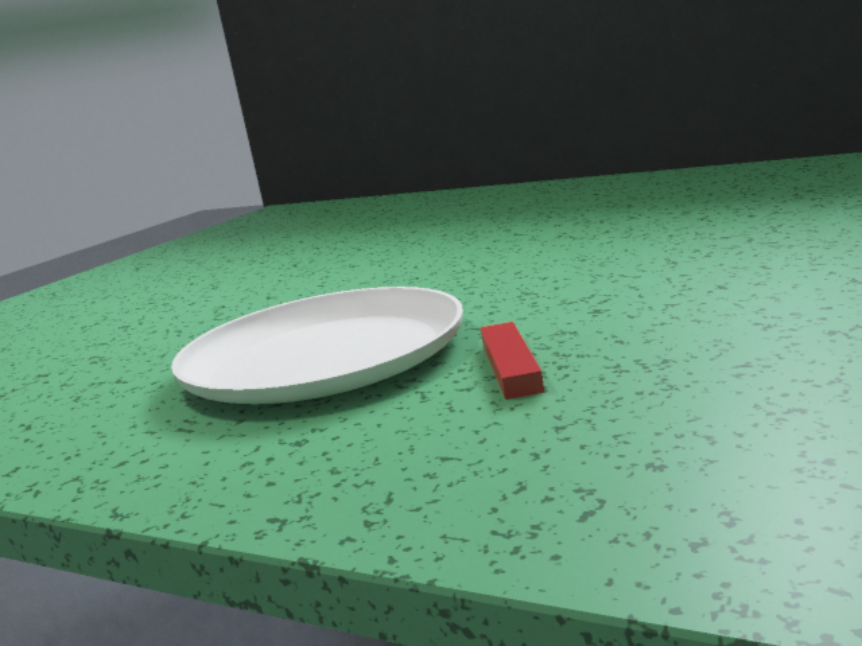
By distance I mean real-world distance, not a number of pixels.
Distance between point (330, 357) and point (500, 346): 126 mm
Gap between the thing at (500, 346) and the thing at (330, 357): 13 mm
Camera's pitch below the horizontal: 17°
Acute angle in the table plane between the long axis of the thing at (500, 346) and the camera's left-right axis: 86°
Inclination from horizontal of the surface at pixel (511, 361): 0°
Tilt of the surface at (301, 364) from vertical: 90°
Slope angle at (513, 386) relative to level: 90°
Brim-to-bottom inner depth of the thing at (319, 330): 17 mm
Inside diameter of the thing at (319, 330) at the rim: 188 mm
